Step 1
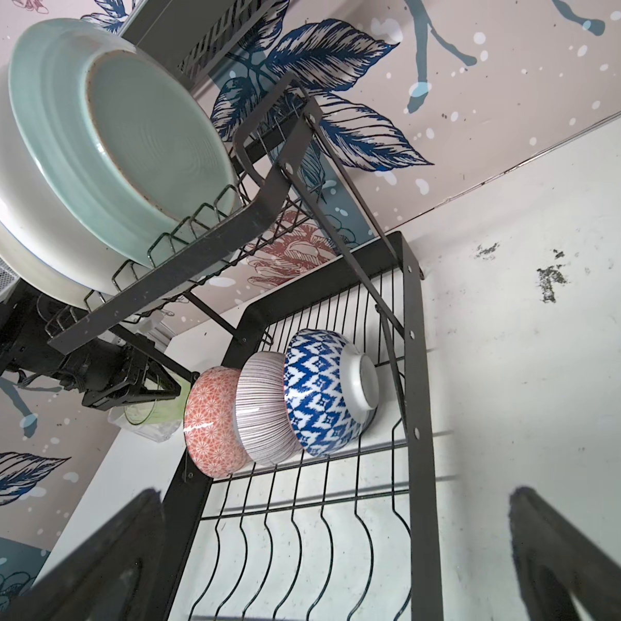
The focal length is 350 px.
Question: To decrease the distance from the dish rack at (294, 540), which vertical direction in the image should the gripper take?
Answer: down

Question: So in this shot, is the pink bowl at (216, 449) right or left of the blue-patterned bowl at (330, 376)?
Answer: left

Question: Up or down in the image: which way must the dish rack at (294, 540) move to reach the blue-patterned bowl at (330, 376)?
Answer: up

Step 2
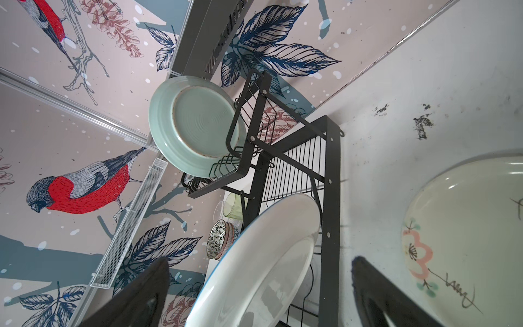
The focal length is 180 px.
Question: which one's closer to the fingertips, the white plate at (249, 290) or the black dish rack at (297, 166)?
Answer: the white plate

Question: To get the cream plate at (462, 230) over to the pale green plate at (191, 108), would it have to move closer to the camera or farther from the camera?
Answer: farther

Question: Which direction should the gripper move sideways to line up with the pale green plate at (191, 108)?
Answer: left

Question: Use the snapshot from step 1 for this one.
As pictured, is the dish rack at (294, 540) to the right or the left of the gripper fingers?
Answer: left

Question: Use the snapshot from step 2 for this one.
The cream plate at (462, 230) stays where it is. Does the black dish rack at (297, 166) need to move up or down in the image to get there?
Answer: down

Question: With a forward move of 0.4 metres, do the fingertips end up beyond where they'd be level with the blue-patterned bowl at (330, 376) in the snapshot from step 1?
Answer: yes

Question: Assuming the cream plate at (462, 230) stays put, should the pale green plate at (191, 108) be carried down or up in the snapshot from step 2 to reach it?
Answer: down

